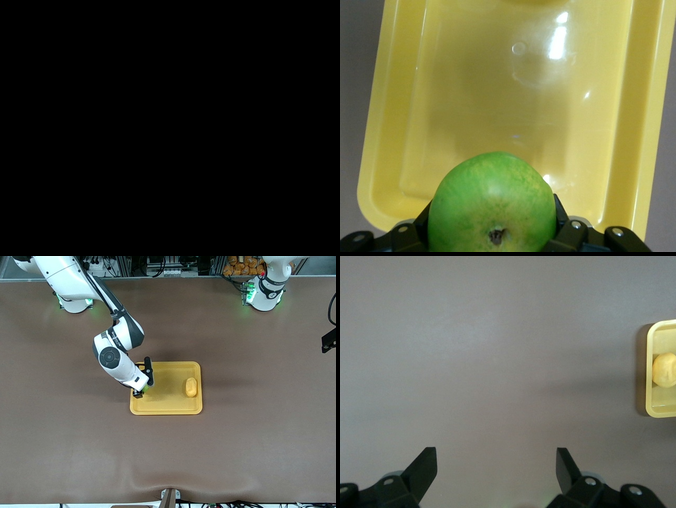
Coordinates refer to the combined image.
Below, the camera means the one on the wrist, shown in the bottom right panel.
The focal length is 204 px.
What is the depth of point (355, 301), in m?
0.590
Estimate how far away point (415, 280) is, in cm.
56.7
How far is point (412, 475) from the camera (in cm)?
11.5
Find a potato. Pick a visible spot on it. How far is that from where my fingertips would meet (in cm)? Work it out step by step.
Where the fingertips would meet: pixel (496, 461), depth ≈ 16.4 cm
Potato: pixel (665, 368), depth ≈ 52.0 cm
Forward = object depth - fingertip depth = 52.0 - 16.4 = 35.6 cm
Right of the fingertips ≈ 41.3 cm
Down from the fingertips ≈ -10.3 cm
Total distance = √(forward² + right² + down²) = √(35.6² + 41.3² + (-10.3)²) = 55.5 cm
